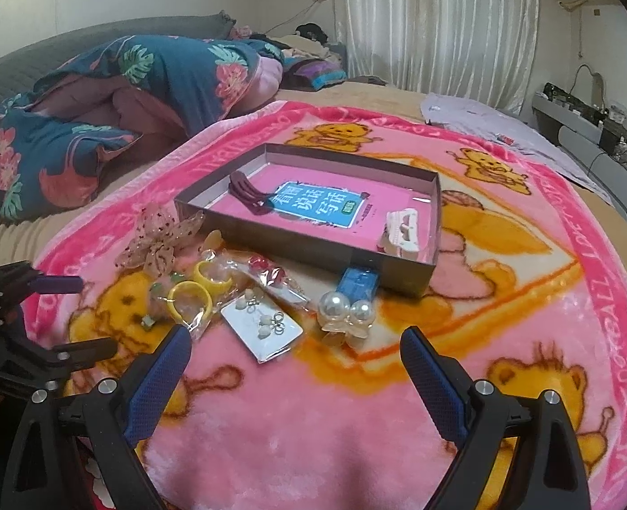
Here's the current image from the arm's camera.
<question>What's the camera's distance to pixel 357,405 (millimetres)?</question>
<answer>~166mm</answer>
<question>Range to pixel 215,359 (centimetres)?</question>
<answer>~18.6cm</answer>
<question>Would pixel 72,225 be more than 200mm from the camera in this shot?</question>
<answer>Yep</answer>
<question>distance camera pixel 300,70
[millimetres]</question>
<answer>~1160mm</answer>
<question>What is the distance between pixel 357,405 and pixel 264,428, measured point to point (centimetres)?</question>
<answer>~6.4cm</answer>
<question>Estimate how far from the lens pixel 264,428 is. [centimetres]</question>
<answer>~15.2cm</answer>
